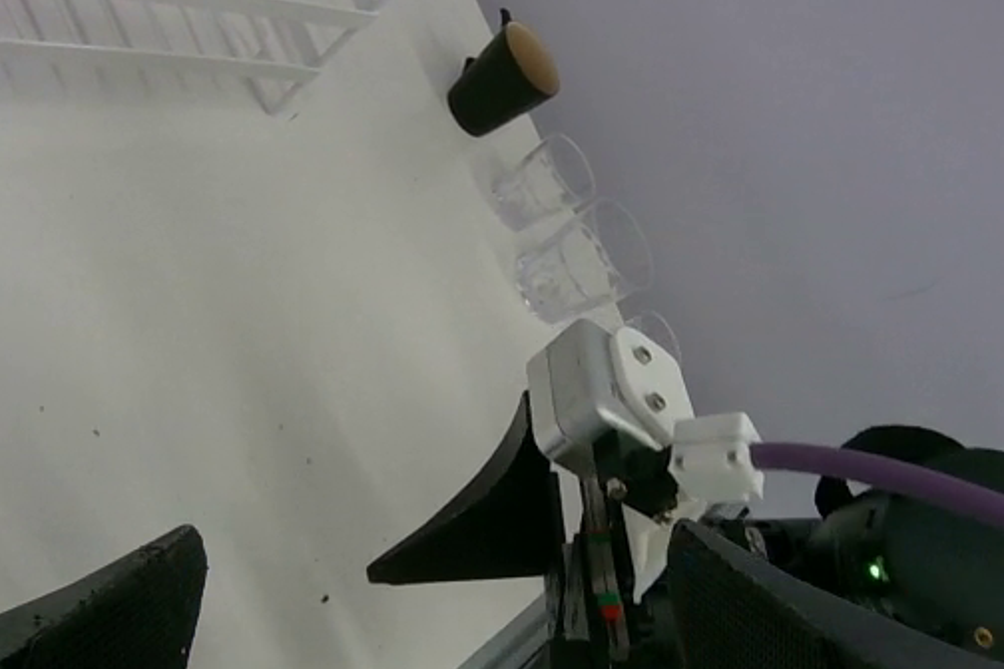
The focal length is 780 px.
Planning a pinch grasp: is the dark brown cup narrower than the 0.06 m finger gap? no
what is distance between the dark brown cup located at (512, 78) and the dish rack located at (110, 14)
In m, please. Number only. 0.32
